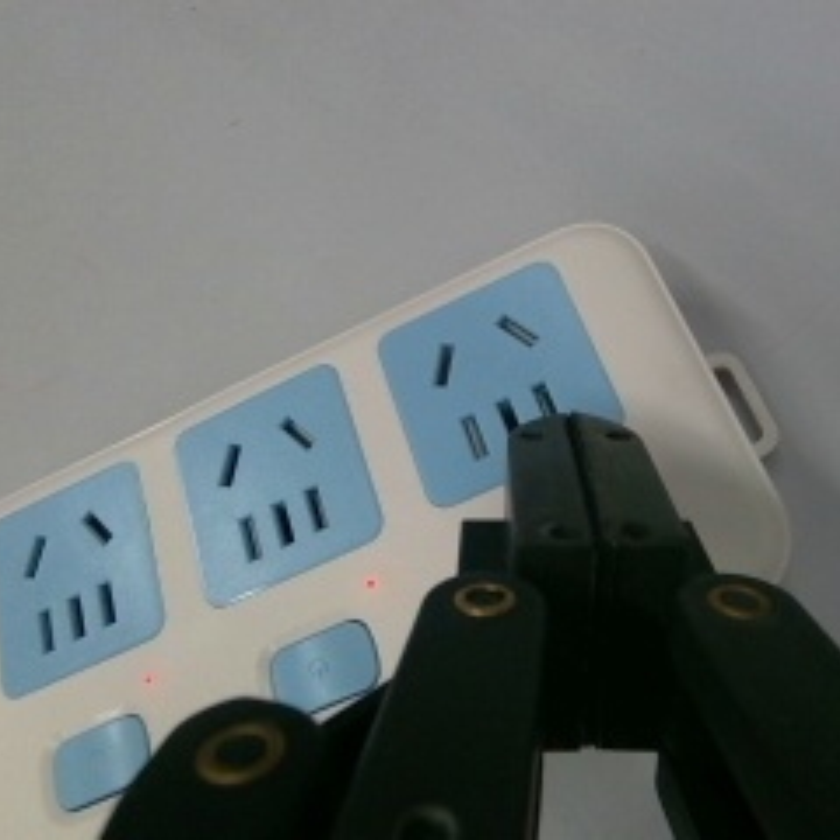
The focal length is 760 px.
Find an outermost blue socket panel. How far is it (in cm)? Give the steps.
Location: (498, 379)
Edges: (402, 427), (589, 339)
Size in the image = √((589 - 402)² + (427 - 339)²) = 207 px
True size ≈ 3.4 cm
Depth = focal length × true size / size in the image = 760 × 3.4 / 207 = 12.5 cm
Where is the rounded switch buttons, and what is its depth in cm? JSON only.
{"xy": [323, 666], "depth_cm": 11.8}
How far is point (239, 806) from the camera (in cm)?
5.0
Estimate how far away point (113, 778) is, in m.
0.122
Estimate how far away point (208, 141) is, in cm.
20.0
